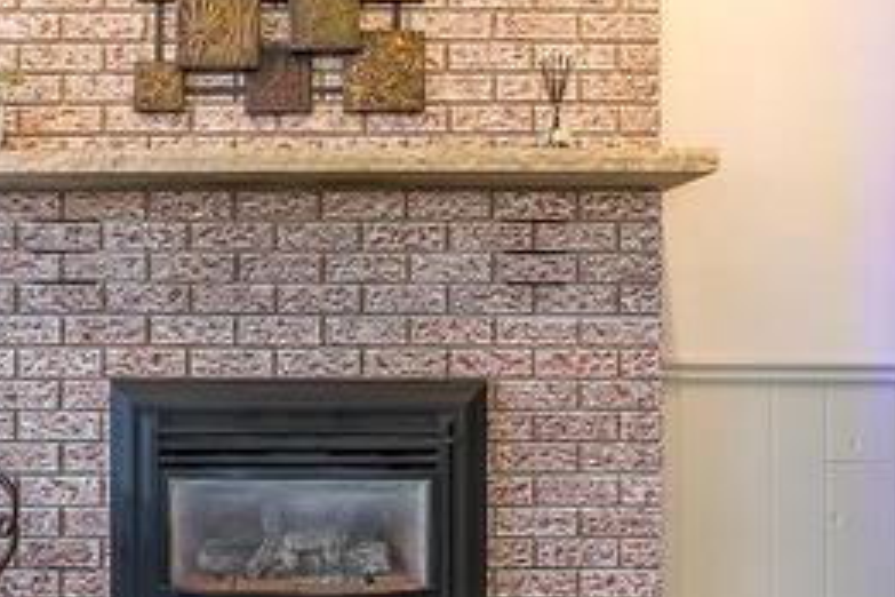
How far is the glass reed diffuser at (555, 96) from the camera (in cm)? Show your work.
Edges: (554, 49), (554, 147)
Physical size ≈ 23.6 cm
Size in the image = 147 - 49 = 98 px
Focal length ≈ 1200 px
Distance from the camera = focal length · physical size / size in the image = 1200 · 23.6 / 98 = 289.0 cm
